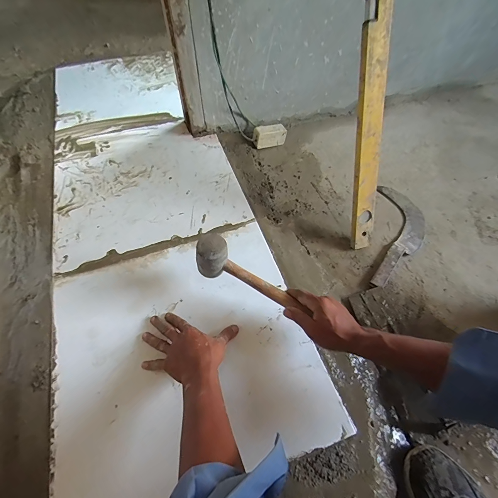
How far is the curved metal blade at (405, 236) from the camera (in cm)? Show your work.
Opposite edges: (390, 187), (381, 287)
True span ~ 26.7 cm
Span in pixels = sqrt((390 - 381)**2 + (287 - 187)**2) = 100 px
Focal length ~ 280 px
Depth = focal length * true span / span in pixels = 280 * 26.7 / 100 = 74.8 cm
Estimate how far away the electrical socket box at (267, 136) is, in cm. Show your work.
Opposite edges: (252, 138), (287, 133)
True span ~ 11.7 cm
Span in pixels = sqrt((287 - 252)**2 + (138 - 133)**2) = 35 px
Depth = focal length * true span / span in pixels = 280 * 11.7 / 35 = 93.6 cm
